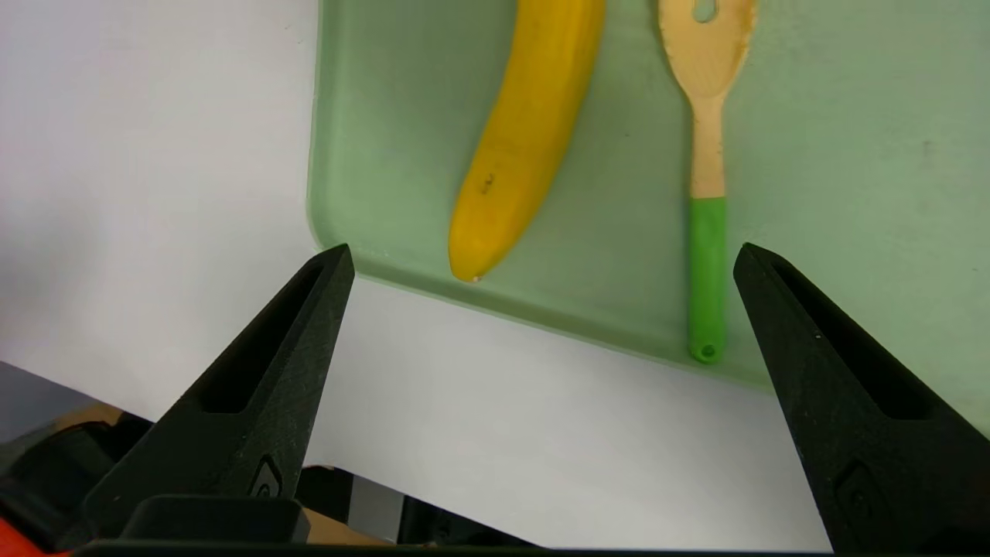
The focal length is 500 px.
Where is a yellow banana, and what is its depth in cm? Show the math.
Location: (520, 152)
Endpoints: (487, 126), (565, 149)
Apparent size = sqrt((565 - 487)^2 + (149 - 126)^2) = 81 px
Actual size ≈ 3.4 cm
Distance = focal length * actual size / apparent size = 500 * 3.4 / 81 = 21.0 cm
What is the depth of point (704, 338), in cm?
22.9
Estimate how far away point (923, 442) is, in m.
0.07
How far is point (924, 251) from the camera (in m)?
0.20
